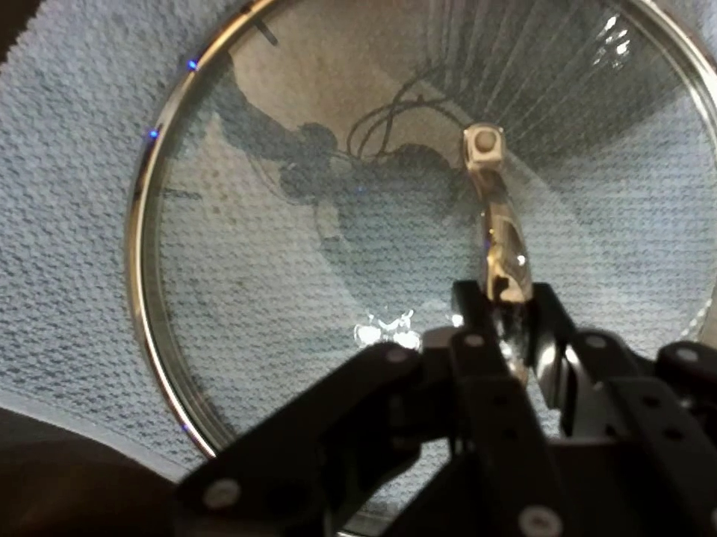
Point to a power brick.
I can't see the power brick here.

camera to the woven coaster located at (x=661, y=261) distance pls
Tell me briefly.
I don't see a woven coaster.

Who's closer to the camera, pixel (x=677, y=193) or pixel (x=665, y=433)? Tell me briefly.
The nearer one is pixel (x=665, y=433).

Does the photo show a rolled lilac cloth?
no

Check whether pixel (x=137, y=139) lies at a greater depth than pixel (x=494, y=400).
yes

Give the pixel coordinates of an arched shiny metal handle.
(x=494, y=193)

